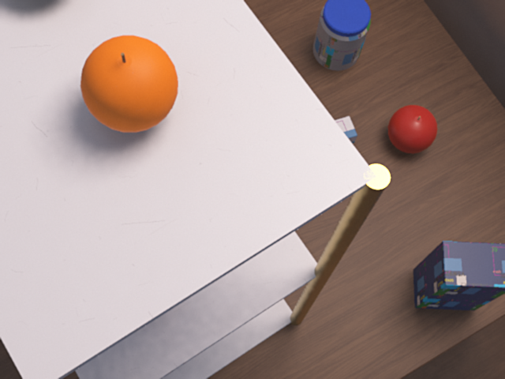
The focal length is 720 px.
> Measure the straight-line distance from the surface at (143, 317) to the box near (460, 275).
62.1 cm
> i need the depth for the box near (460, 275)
101.3 cm
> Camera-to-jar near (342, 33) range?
119.8 cm
